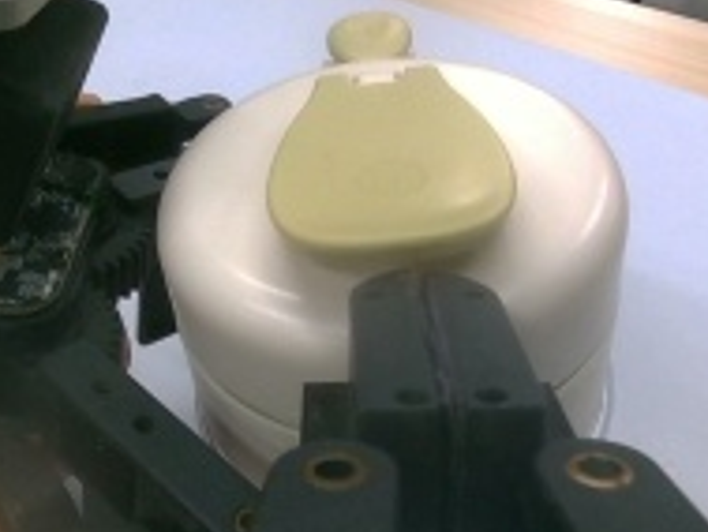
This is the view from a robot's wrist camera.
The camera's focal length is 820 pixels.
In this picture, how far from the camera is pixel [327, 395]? 0.089m
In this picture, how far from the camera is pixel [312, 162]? 0.102m
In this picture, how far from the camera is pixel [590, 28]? 0.437m
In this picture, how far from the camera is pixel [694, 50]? 0.413m
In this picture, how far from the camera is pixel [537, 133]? 0.124m
